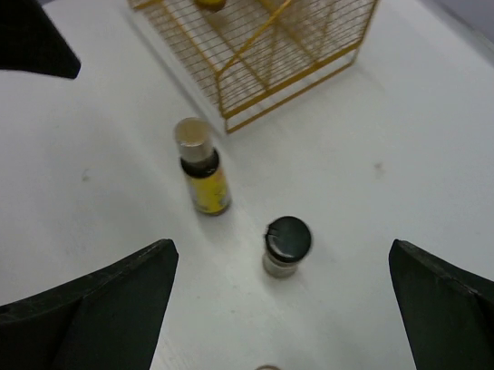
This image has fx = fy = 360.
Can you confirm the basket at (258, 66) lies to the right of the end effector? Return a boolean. False
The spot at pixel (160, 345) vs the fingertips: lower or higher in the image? In the image, the spot at pixel (160, 345) appears lower than the fingertips.
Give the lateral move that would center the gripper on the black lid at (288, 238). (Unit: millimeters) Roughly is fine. Measured left/right from the fingertips, the black lid at (288, 238) sits 6 mm to the right.
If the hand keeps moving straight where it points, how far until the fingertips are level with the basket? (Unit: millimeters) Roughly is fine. Along the gripper's pointing direction, the basket lies ahead of the fingertips by 375 mm.
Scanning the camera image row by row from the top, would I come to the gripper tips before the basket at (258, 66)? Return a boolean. False.
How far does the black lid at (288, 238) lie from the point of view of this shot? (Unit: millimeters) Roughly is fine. In camera coordinates, the black lid at (288, 238) has a depth of 302 mm.
